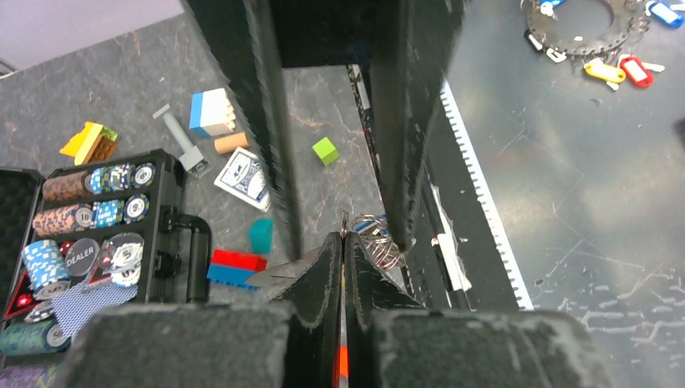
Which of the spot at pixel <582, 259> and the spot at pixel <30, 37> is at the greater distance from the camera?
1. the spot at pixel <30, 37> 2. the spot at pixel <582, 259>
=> 1.
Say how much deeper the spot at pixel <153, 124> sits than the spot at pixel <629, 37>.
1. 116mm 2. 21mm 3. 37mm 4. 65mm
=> 1.
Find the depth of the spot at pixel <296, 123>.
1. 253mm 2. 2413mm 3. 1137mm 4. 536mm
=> 4.
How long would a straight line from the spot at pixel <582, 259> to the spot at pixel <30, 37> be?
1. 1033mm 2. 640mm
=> 1.
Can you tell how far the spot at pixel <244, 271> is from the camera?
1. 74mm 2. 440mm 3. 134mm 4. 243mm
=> 2.
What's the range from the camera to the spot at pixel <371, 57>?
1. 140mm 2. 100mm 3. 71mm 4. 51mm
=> 1.
